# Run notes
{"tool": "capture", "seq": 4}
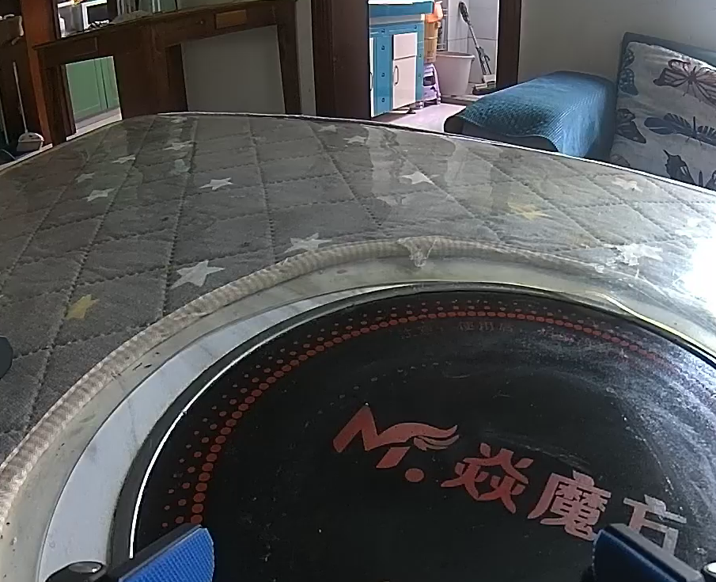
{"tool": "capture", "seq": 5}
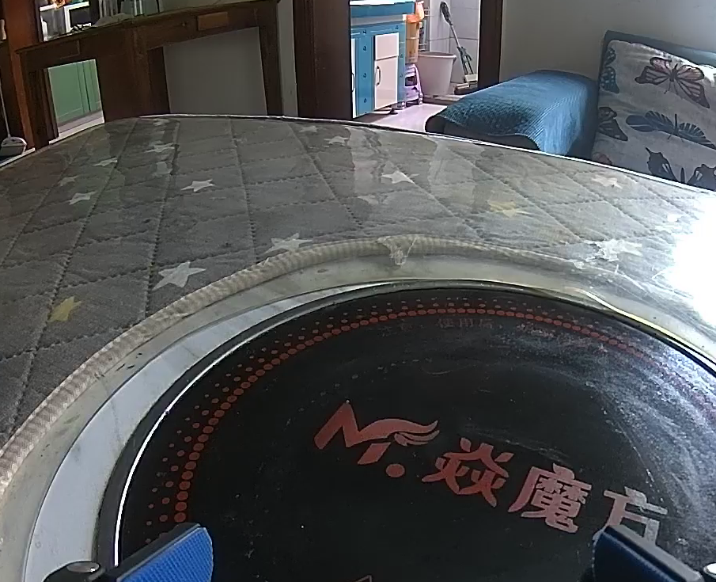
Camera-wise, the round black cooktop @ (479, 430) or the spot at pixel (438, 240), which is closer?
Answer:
the round black cooktop @ (479, 430)
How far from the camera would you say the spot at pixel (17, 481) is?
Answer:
around 17cm
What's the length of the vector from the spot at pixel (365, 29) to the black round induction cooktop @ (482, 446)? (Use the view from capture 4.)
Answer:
around 246cm
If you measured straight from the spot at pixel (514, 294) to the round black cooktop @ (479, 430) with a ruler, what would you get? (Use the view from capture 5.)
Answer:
around 9cm
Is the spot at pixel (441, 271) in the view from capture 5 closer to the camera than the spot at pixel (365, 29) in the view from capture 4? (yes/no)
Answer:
yes
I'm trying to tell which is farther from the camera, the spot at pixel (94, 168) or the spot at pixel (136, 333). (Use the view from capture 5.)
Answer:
the spot at pixel (94, 168)
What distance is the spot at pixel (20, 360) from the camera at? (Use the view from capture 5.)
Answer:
around 22cm
